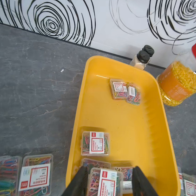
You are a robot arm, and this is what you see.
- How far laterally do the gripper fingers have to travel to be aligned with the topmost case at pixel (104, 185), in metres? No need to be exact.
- left by 0.01 m
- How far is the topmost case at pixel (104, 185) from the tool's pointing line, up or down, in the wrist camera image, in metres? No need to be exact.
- down by 0.15 m
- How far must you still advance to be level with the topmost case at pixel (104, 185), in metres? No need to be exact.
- 0.07 m
